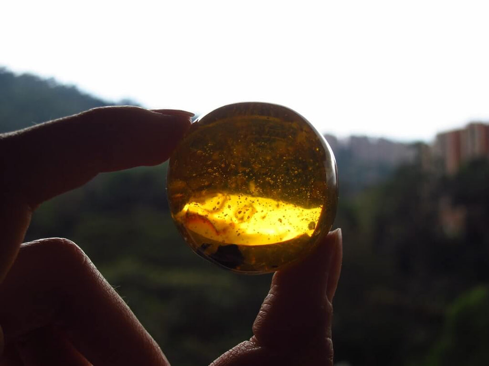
Let me know the depth of the amber stone.
(A) 25.8 centimetres
(B) 17.8 centimetres
=> (B)
What's the depth of pixel (71, 158) in this frame?
(A) 17.3 centimetres
(B) 45.6 centimetres
(C) 74.1 centimetres
(D) 28.1 centimetres
=> (A)
Tell me how far into the scene pixel (207, 138) sits, measured from the camera.
(A) 10.0 centimetres
(B) 18.5 centimetres
=> (B)
What's the depth of pixel (231, 127) in this frame?
(A) 18.4 centimetres
(B) 34.3 centimetres
=> (A)
Depth to pixel (50, 272), please.
(A) 10.8 centimetres
(B) 19.0 centimetres
=> (B)
So how far is the amber stone at pixel (252, 187) from pixel (231, 127)?
=> 1.8 centimetres.
